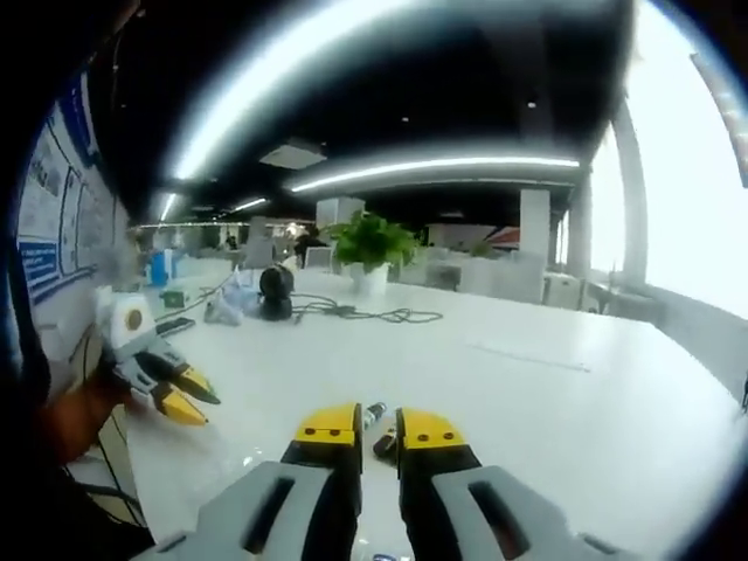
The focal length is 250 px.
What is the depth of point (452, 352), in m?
0.462
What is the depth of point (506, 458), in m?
0.184
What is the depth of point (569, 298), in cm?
214.6
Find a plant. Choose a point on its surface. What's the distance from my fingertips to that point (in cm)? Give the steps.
Where the fingertips would meet: pixel (407, 387), depth ~ 12.8 cm
Plant: pixel (372, 242), depth ~ 88.7 cm
Ahead = object depth - fingertip depth = 88.7 - 12.8 = 75.9 cm
Right of the fingertips ~ -6.6 cm
Down from the fingertips ~ -21.7 cm
Total distance = sqrt(ahead**2 + right**2 + down**2) = sqrt(75.9**2 + (-6.6)**2 + (-21.7)**2) = 79.2 cm
